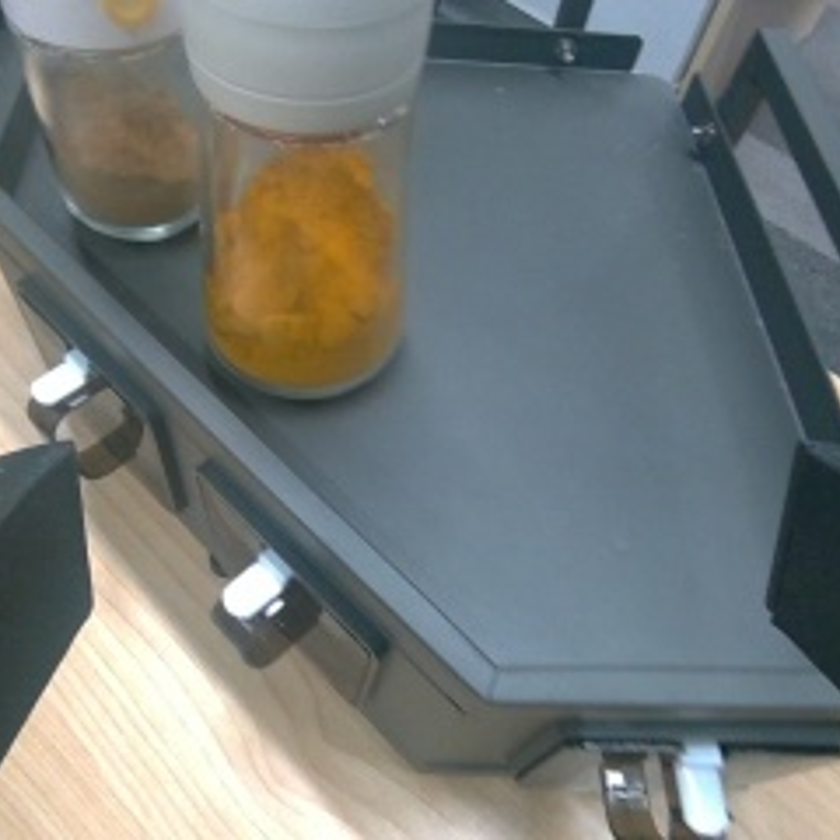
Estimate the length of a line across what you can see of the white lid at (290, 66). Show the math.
Real size ≈ 4.7 cm
Endpoints: (190, 66), (418, 66)
Size in the image = 418 - 190 = 228 px
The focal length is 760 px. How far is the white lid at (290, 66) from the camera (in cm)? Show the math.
Depth = focal length * real size / size in the image = 760 * 4.7 / 228 = 15.7 cm
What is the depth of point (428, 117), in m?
0.312
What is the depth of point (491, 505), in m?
0.222
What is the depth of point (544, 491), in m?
0.225
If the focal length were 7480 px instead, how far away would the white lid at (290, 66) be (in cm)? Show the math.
Depth = focal length * real size / size in the image = 7480 * 4.7 / 228 = 154.2 cm
